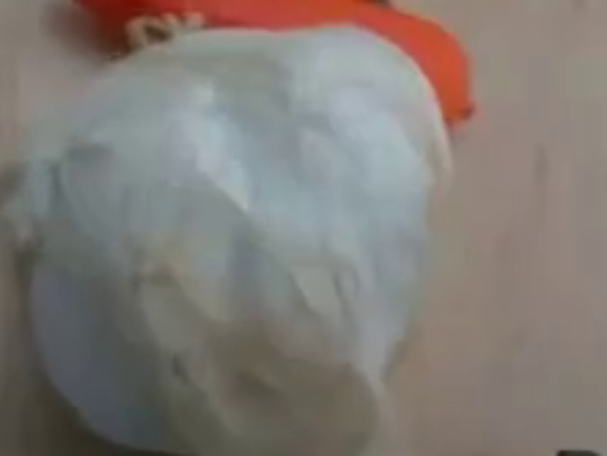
### How far does the surface at x=553, y=248 sit from the white garlic bulb @ x=229, y=289 (cm)?
6.0

### Quick sanity check: the surface at x=276, y=342 more than 10cm out from the camera?
No.

### Check whether the surface at x=443, y=287 lies at a greater depth than the white garlic bulb @ x=229, y=289.
Yes.

### Quick sanity check: the surface at x=20, y=331 more than 20cm out from the camera?
No.

### Estimate the distance from the camera to the surface at x=34, y=292. Measure in cm.
7.2

### Figure out whether the surface at x=289, y=103 or the surface at x=553, y=248 is nearer the camera.
surface at x=289, y=103

